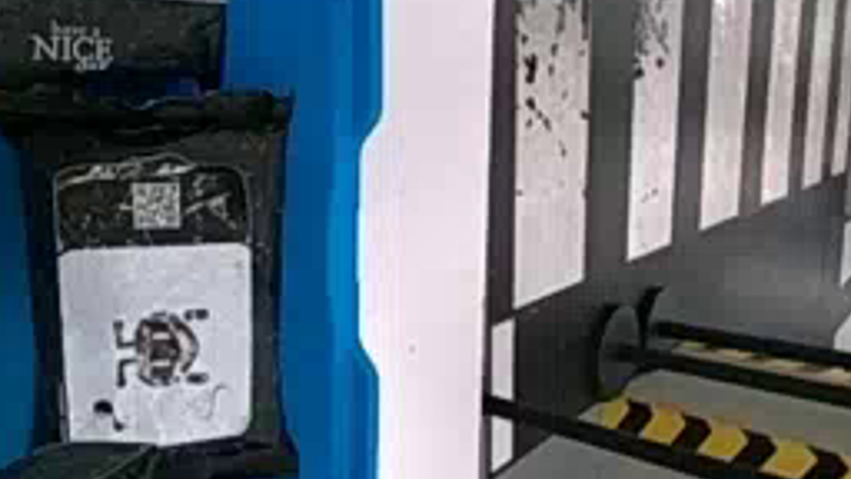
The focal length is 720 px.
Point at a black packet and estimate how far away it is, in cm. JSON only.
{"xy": [157, 177], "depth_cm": 22.4}
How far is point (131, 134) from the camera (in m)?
0.222
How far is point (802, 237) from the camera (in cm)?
460.3
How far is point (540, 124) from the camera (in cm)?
195.2
